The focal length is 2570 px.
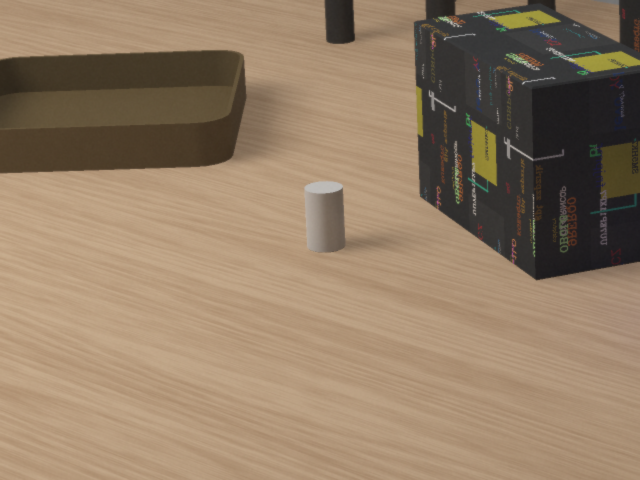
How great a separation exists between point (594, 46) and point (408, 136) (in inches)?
7.65

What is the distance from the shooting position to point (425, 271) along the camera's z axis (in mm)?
1102

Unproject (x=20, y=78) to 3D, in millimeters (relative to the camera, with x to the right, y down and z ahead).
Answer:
(-161, -87, 1384)

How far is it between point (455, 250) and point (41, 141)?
0.789 ft

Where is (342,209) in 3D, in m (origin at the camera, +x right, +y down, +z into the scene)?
(0.010, -0.013, 1.129)

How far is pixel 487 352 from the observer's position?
3.318 feet

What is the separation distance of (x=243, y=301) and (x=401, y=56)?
1.259 ft

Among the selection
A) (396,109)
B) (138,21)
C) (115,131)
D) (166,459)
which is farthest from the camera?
(138,21)

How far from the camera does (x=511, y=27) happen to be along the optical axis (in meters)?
1.148

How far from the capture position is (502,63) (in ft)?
3.584

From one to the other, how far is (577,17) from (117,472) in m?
0.651

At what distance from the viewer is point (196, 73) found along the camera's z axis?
1.379m

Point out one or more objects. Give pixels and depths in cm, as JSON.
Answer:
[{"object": "cap", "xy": [324, 216], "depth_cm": 112.4}]

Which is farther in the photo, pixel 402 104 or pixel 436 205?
pixel 402 104

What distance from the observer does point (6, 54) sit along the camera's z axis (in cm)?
147.5

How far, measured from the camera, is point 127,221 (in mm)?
1183

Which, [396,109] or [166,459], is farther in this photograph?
[396,109]

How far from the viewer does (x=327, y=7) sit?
1.459 meters
